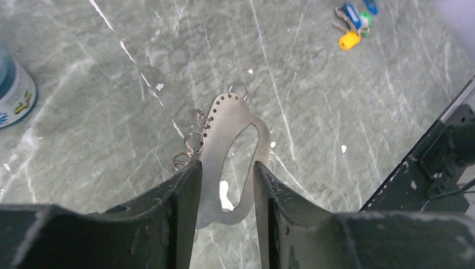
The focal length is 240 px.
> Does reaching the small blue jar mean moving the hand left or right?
left
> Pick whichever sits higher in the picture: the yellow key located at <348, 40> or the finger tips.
the yellow key located at <348, 40>
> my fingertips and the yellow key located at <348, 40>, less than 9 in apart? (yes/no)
no
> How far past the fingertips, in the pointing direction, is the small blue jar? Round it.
2 in
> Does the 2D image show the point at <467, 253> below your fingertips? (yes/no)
yes
